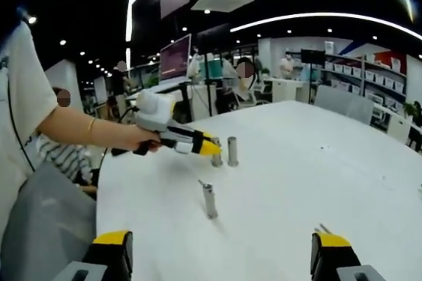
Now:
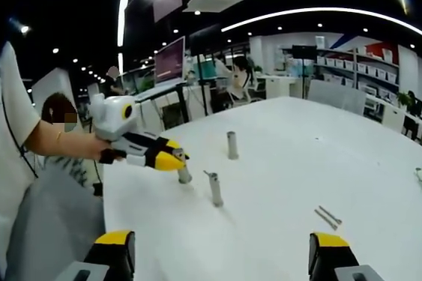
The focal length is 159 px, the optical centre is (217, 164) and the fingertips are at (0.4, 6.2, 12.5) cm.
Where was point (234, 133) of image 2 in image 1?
[236, 139]
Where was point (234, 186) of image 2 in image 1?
[232, 196]
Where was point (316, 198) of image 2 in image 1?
[317, 213]
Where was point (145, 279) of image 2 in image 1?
out of view
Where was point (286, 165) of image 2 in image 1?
[288, 176]
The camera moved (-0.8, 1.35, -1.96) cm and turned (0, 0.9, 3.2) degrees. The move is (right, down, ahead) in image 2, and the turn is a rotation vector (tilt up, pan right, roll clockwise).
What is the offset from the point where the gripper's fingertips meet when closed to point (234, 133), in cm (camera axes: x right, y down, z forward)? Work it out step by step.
Same point in image 1: (236, 139)
Lens distortion: small
Without the rotation = (236, 139) rotated by (0, -0.9, -3.2) degrees = (232, 138)
Parallax in y = 138 - 133 = 5 px, too small to triangulate
Estimated depth ≈ 35.1 cm
Right of the camera ≈ 4.0 cm
Down from the camera ≈ -7.0 cm
Offset = (right, down, depth) - fingertips = (4.0, -7.0, 35.1) - (0.4, 6.2, 12.5) = (3.6, -13.2, 22.6) cm
Between the fingers? no
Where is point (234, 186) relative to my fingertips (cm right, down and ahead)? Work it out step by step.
Same point in image 1: (232, 196)
Lens distortion: small
Without the rotation = (232, 196) rotated by (0, -0.9, -3.2) degrees = (231, 195)
Parallax in y = 195 - 186 = 9 px, too small to triangulate
Estimated depth ≈ 30.2 cm
Right of the camera ≈ 3.4 cm
Down from the camera ≈ 4.1 cm
Offset = (right, down, depth) - fingertips = (3.4, 4.1, 30.2) - (0.4, 6.2, 12.5) = (3.0, -2.1, 17.7) cm
Between the fingers? no
